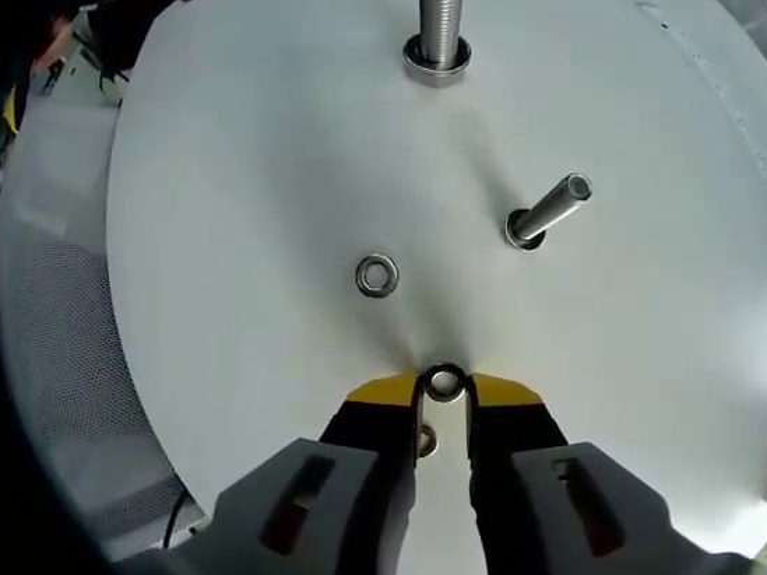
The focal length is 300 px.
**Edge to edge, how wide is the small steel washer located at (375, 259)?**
20 mm

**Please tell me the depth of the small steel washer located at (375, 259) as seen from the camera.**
134 mm

